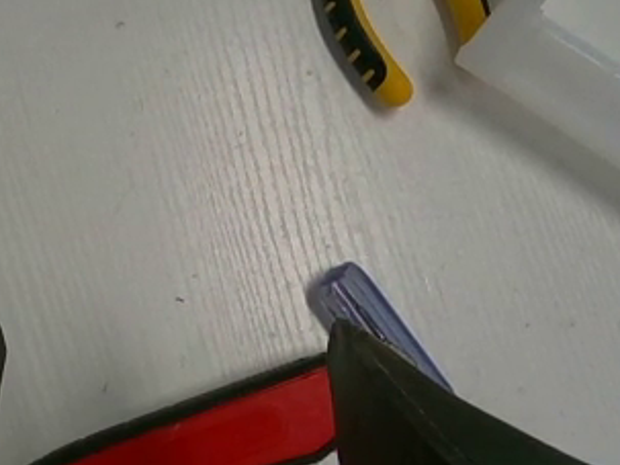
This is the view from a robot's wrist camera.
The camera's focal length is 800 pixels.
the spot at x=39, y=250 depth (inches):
10.7
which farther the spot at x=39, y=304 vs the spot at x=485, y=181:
spot at x=485, y=181
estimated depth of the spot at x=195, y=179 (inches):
11.3
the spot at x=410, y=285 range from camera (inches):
11.8
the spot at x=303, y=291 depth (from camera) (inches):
11.4
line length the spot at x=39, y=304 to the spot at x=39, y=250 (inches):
0.7
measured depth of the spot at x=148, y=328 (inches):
10.9
